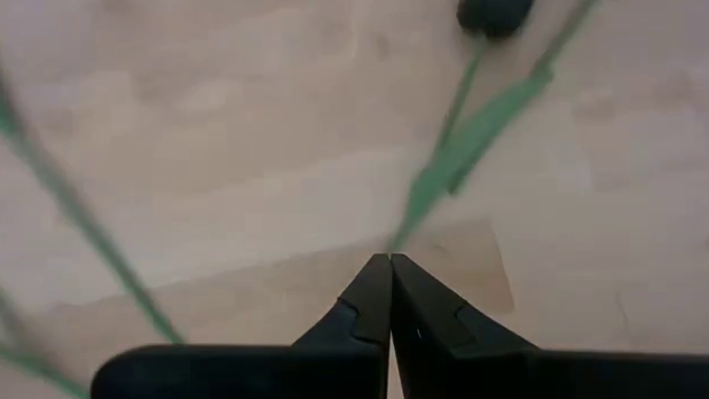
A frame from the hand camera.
What's the camera's distance to pixel [556, 296], in m?
0.177 m.
I'm wondering how far pixel [79, 331] is from pixel [351, 315]. In m, please.
0.233 m.
What is the depth value of pixel [79, 331], in m?
0.221 m.
Depth-wise, pixel [671, 18] or pixel [351, 315]: which comes first?
Pixel [351, 315].
What's the z-distance of pixel [641, 109] from the camera, in m?
0.175 m.
What distance is there between pixel [641, 109] and pixel [556, 296], in m?
0.098 m.
Can you estimate how far pixel [238, 318] is from pixel [671, 18], in m?
0.264 m.
